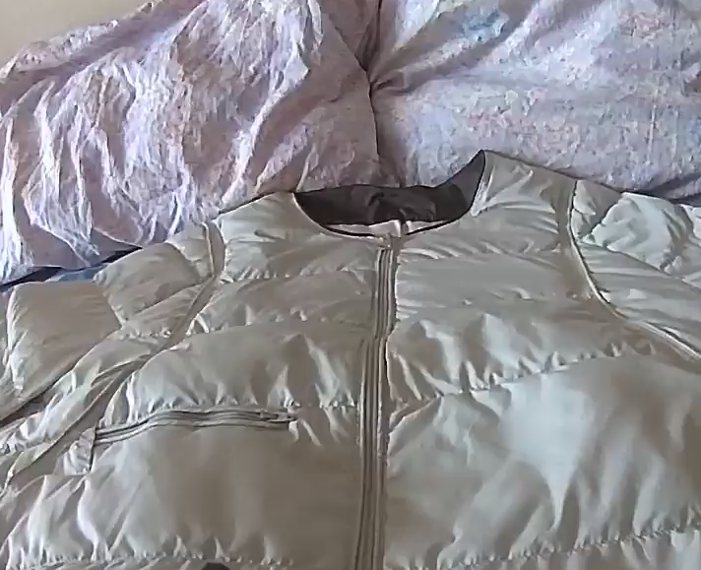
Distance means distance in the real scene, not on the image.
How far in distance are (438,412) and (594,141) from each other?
14.26 inches

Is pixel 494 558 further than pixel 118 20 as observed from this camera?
No

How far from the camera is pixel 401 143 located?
0.605m

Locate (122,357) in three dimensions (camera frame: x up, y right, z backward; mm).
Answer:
(-43, -160, -398)

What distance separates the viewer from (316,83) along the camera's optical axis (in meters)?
0.601

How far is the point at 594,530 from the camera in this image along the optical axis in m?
0.203

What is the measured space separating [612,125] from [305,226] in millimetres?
300

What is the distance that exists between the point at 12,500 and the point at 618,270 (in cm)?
41.8

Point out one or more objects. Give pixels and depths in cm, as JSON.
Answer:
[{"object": "rumpled lilac duvet", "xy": [501, 55], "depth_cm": 57.4}]

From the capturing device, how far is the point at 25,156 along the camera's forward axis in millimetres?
681

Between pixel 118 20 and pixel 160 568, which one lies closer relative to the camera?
pixel 160 568

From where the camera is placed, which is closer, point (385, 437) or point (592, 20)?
point (385, 437)

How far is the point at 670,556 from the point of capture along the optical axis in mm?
181

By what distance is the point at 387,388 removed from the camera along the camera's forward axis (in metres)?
0.308

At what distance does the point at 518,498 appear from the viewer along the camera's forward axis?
0.229m

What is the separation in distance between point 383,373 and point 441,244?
205 millimetres

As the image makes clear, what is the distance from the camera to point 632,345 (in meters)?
0.282

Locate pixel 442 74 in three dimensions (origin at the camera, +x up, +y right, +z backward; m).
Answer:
(0.222, 0.085, -0.603)
